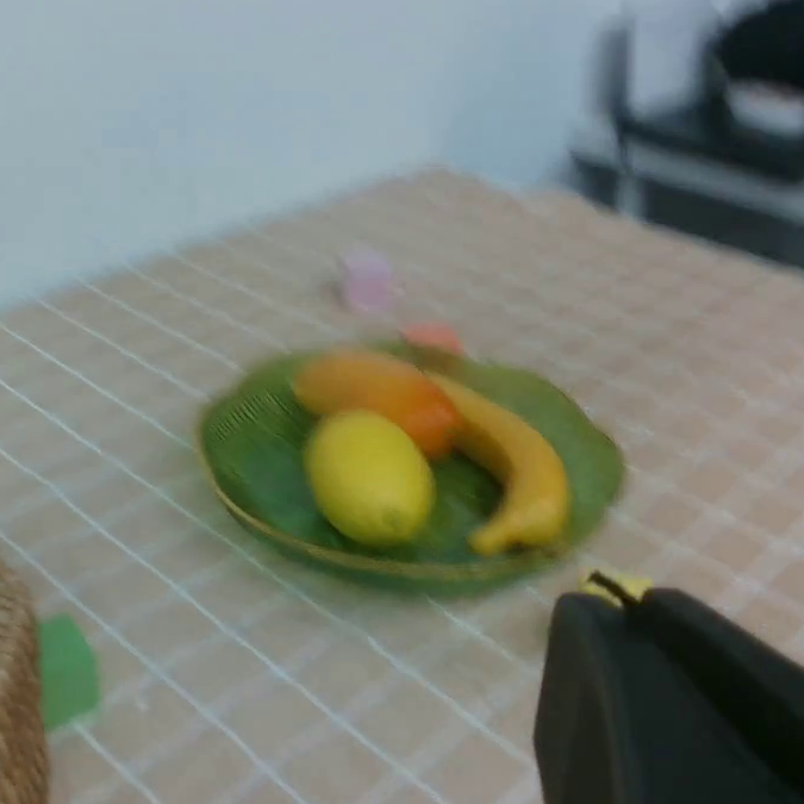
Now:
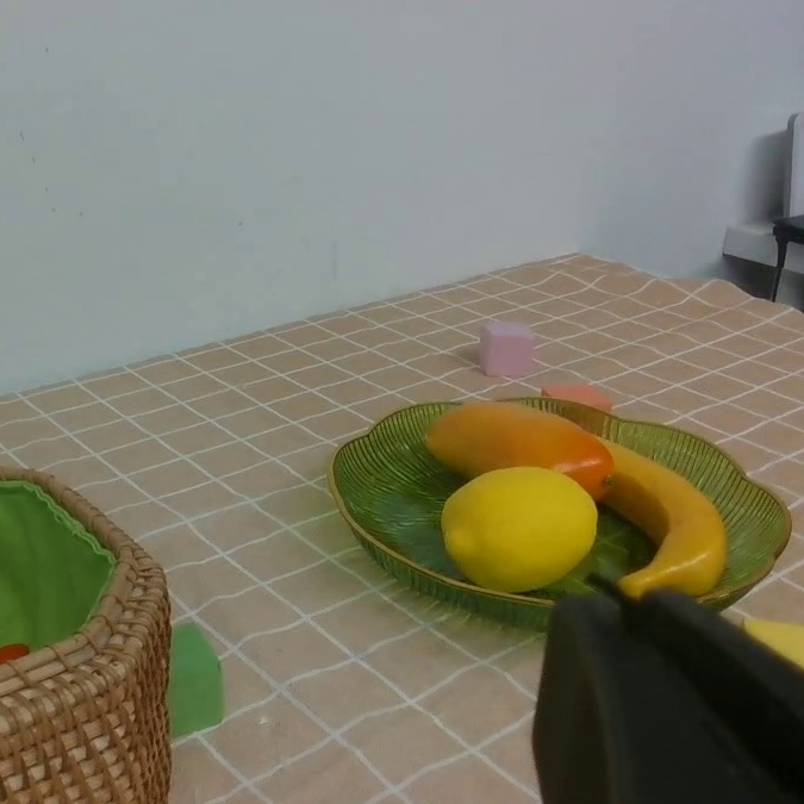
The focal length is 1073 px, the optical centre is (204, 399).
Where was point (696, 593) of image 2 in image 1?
[541, 544]
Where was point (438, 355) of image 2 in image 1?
[300, 288]
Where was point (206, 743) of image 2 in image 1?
[84, 732]
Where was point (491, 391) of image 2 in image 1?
[350, 329]
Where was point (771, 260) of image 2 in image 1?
[614, 157]
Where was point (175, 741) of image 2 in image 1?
[52, 737]
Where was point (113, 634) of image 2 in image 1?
out of view
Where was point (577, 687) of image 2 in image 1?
on the gripper
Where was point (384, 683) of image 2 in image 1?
[251, 647]
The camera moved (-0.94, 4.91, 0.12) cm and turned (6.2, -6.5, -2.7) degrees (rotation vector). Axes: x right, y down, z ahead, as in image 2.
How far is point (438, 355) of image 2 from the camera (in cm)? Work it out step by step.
In image 1: (300, 288)
Lens distortion: small
Without the rotation = (300, 288) rotated by (-6.2, 6.5, 2.7) degrees = (426, 411)
Parallax in y = 411 − 355 = 56 px
Pixels from centre = 411 − 399 = 12 px
Depth = (focal length × move down − pixels from centre × move ahead) ÷ parallax = (1073 × 4.91 − 12 × 0.12) ÷ 56 = (5268.43 − 1.44) ÷ 56 = 5266.99 ÷ 56 = 94.1 cm
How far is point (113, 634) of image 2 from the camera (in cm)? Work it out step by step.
In image 1: out of view, so can't triangulate
Depth by eye ≈ 36.1 cm
